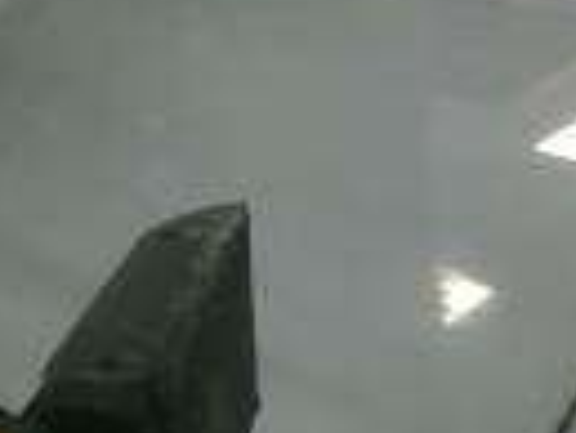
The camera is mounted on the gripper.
Q: Distance of the spot at pixel (328,127) from the lens (inches)?
A: 7.5
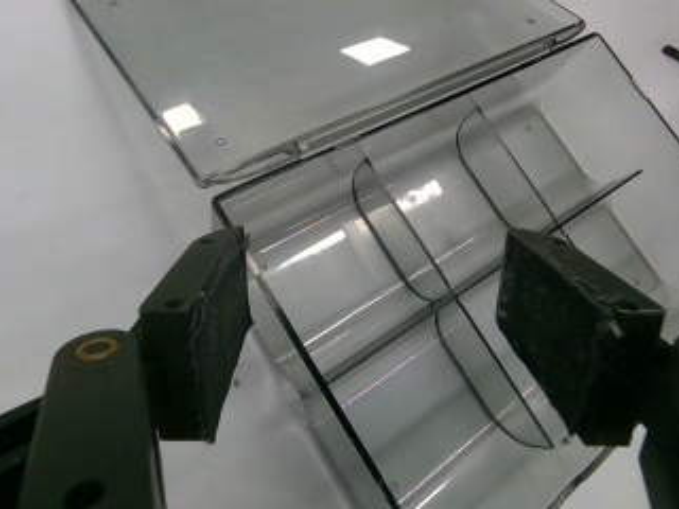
Q: Distance of the spot at pixel (7,350) from the lens (inches)?
A: 5.5
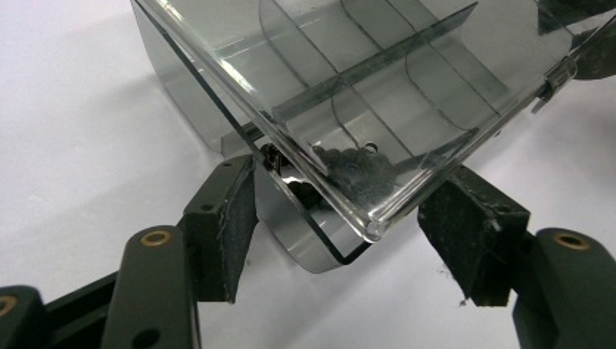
Q: Distance of the spot at pixel (239,231) from the lens (inches)?
A: 3.4
